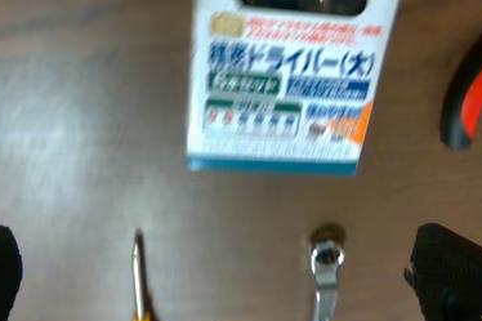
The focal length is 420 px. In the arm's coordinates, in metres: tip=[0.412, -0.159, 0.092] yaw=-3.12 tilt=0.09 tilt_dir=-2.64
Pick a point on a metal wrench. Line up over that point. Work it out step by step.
Metal wrench: at (327, 252)
Spot straight below the gripper: (193, 117)
Gap right in the image ≈ 0.074 m
Gap up in the image ≈ -0.091 m
Image right, in the arm's axes = (cos(yaw), sin(yaw)) = (cos(-3.12), sin(-3.12)) = (-1.000, -0.022)
Image up, in the arm's axes = (-sin(yaw), cos(yaw)) = (0.022, -1.000)
Move = gap right × image right + gap up × image up = 0.074 × (-1.000, -0.022) + (-0.091) × (0.022, -1.000) = (-0.076, 0.089) m
New position = tip + move = (0.412, -0.159) + (-0.076, 0.089) = (0.336, -0.070) m
Distance to move = √((-0.076)² + 0.089²) = 0.117 m
Lined up before moving (within 0.02 m)? 0.117 ≥ 0.02, so no
